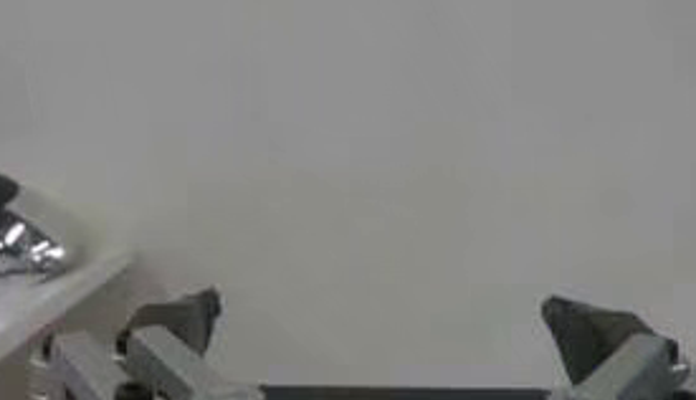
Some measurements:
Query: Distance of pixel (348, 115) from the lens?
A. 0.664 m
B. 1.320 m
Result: A
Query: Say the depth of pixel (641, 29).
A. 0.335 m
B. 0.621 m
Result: B
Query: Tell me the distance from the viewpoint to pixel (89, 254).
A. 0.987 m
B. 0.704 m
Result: B
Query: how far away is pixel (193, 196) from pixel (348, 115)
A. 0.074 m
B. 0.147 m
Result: B
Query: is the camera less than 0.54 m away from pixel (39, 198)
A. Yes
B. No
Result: B
